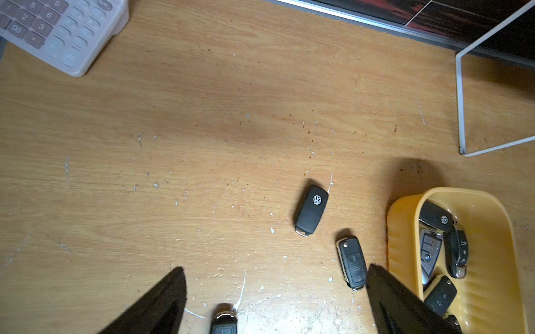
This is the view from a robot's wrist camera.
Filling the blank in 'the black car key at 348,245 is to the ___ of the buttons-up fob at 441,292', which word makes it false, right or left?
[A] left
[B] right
[B]
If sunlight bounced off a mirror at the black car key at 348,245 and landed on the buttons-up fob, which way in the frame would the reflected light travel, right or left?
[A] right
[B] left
[A]
